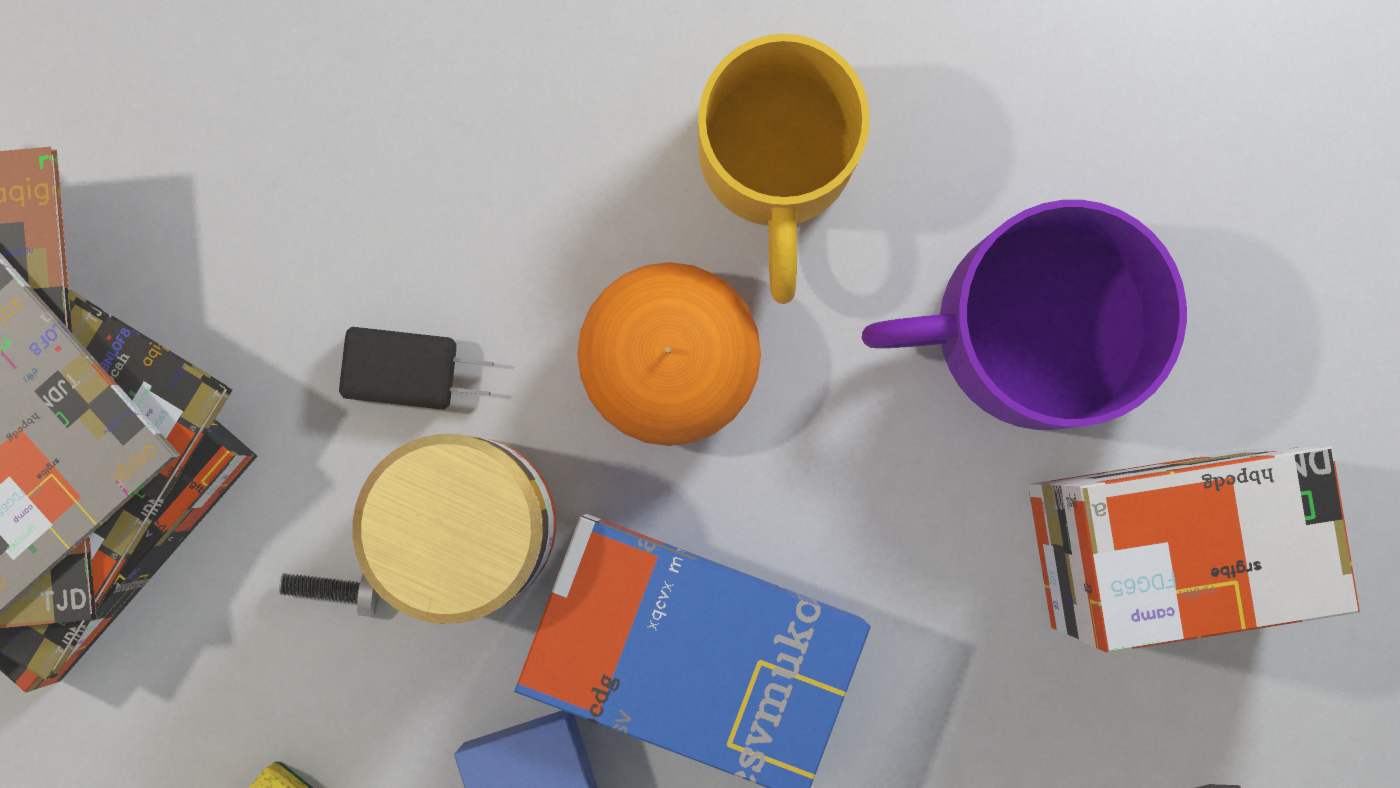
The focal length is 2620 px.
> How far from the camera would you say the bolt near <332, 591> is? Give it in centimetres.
Roughly 111.0 cm.
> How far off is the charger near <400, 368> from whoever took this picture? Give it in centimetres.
Close to 110.4 cm.
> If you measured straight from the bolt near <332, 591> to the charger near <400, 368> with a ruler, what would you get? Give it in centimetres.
9.9 cm
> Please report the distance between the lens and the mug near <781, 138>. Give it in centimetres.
I'd say 112.6 cm.
